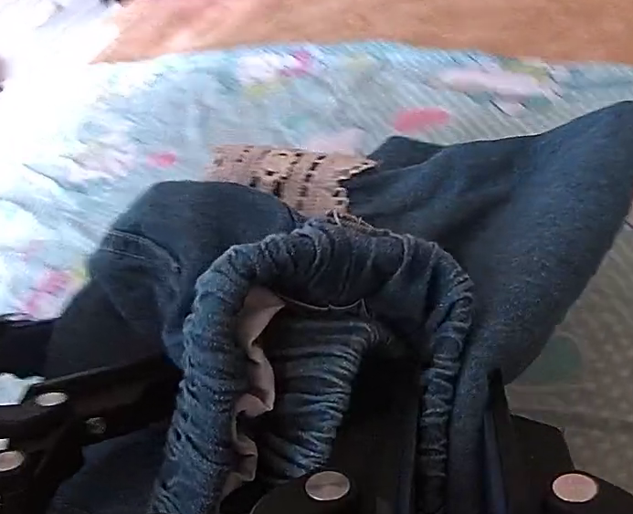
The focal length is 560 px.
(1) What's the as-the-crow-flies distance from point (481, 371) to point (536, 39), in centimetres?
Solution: 33.8
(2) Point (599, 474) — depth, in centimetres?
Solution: 15.8
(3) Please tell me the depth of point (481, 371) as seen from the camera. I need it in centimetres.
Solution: 11.4
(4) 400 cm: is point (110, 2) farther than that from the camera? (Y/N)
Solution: N
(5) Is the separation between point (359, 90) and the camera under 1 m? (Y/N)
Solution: Y
